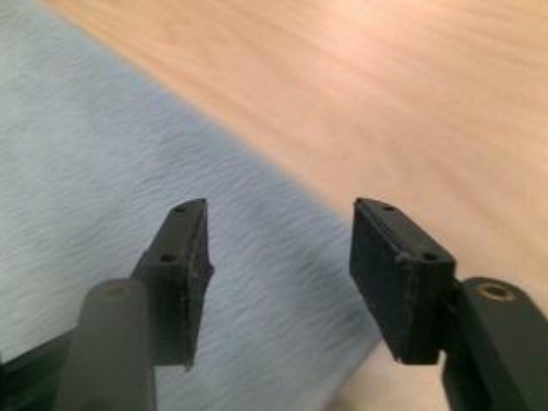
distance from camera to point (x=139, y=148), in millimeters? ~202mm
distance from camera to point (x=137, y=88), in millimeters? ~224mm
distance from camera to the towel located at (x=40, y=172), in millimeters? ~198mm
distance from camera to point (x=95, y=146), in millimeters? ~205mm
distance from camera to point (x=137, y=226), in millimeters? ~176mm
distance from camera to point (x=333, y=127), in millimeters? ~198mm
